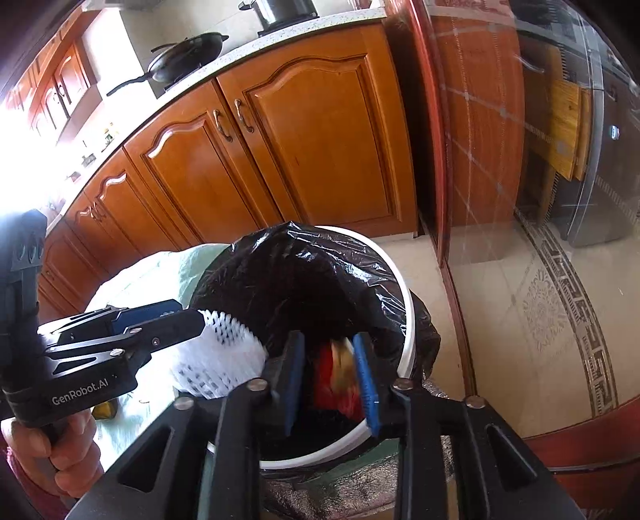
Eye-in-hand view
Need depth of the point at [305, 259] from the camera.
Approximately 23.8 cm
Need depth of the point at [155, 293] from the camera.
Approximately 31.2 cm
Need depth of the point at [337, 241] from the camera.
Approximately 20.5 cm
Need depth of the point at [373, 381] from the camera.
Approximately 8.4 cm
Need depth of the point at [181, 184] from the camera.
Approximately 72.3 cm
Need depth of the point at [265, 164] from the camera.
Approximately 67.5 cm
